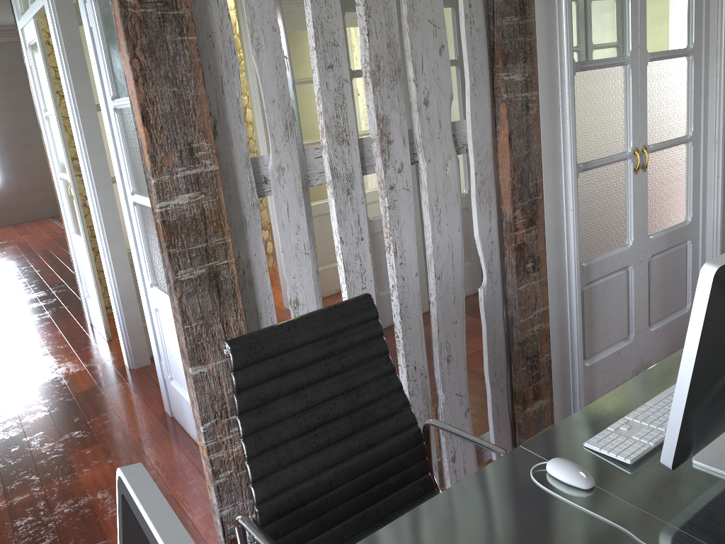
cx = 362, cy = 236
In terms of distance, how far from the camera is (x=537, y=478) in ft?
4.26

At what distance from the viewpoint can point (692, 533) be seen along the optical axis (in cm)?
111

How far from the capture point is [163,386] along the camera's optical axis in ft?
10.6

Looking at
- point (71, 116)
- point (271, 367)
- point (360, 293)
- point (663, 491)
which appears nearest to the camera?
point (663, 491)

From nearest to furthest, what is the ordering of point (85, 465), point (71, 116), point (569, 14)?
point (569, 14) → point (85, 465) → point (71, 116)

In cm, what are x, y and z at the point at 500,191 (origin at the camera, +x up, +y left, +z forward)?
(17, -52, 237)

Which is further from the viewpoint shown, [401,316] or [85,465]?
[85,465]

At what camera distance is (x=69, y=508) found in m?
2.60

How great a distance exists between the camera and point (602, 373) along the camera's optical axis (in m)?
2.90

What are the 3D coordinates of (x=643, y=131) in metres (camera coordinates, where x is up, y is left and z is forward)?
(0.48, -1.27, 2.83)

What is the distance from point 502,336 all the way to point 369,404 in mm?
994

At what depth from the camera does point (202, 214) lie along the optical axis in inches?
65.3

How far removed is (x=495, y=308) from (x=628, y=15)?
139cm

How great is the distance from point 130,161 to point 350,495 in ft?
6.23

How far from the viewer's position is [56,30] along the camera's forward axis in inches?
135

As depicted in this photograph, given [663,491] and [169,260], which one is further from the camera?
[169,260]

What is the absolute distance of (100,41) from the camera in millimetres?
2748

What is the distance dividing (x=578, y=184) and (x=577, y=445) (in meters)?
1.48

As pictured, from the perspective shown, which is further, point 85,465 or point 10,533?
point 85,465

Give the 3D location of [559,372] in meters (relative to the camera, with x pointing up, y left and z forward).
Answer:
(-0.57, -0.83, 2.64)

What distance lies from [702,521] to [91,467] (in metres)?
2.61

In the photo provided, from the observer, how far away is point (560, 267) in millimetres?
2547

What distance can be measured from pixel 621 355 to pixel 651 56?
1380 mm
